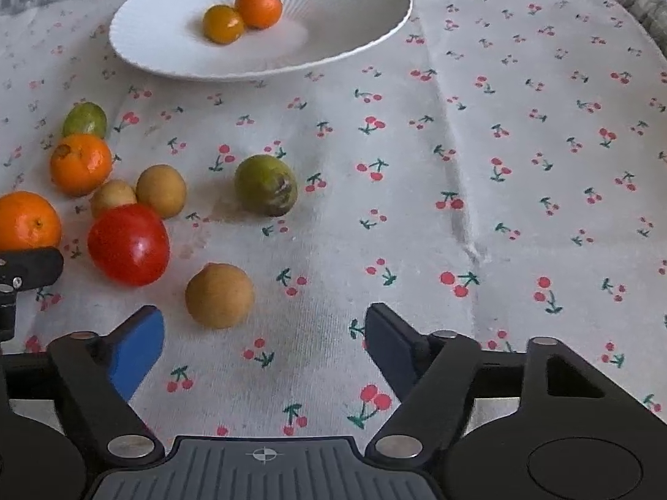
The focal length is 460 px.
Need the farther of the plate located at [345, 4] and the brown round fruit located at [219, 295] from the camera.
plate

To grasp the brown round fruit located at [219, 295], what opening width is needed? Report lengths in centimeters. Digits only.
2.8

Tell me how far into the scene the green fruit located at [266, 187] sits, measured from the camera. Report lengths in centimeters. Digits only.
20.7

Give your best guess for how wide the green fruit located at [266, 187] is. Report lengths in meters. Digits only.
0.030

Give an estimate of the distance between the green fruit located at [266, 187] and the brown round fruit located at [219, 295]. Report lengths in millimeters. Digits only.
57

